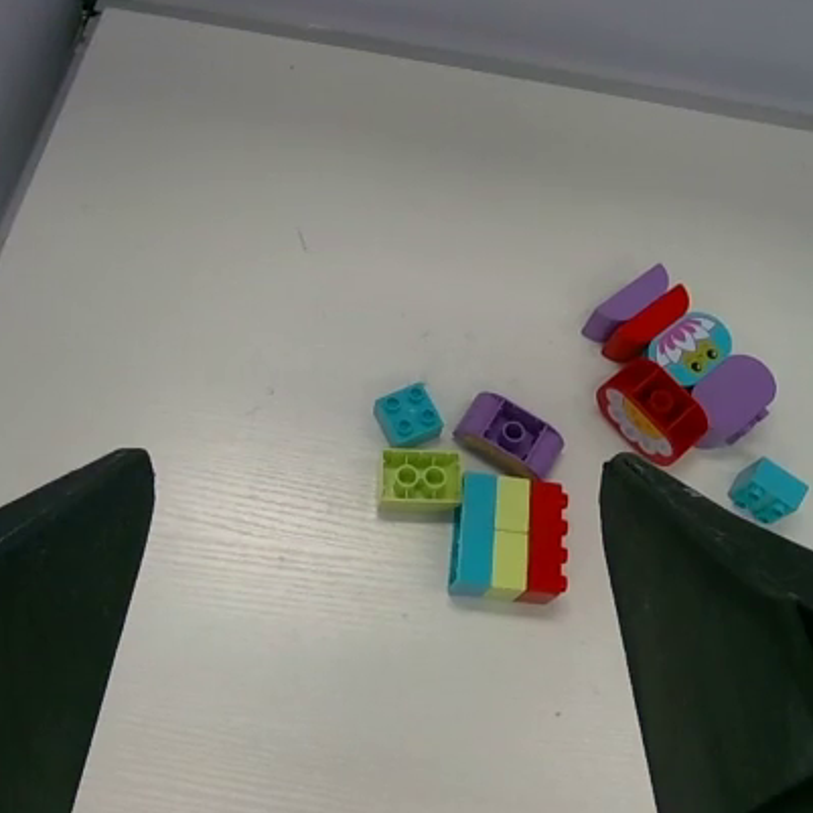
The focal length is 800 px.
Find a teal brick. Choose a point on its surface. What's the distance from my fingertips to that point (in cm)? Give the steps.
Where the fingertips would meet: pixel (369, 467), depth: about 14.9 cm
Teal brick: pixel (408, 416), depth: about 47.5 cm
Forward = object depth - fingertip depth = 47.5 - 14.9 = 32.6 cm
Right of the fingertips: about 1.1 cm
Down from the fingertips: about 0.6 cm
Total distance = sqrt(forward^2 + right^2 + down^2) = sqrt(32.6^2 + 1.1^2 + 0.6^2) = 32.6 cm
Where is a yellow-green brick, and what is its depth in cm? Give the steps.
Location: (420, 479)
Opposite edges: (380, 481), (461, 481)
Apparent size = 461 - 380 = 81 px
Physical size: about 4.7 cm
Depth = focal length * physical size / apparent size = 800 * 4.7 / 81 = 46.4 cm
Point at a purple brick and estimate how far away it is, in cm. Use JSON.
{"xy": [509, 432], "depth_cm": 48.5}
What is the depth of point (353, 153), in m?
0.585
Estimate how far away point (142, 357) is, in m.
0.497
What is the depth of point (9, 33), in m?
0.572
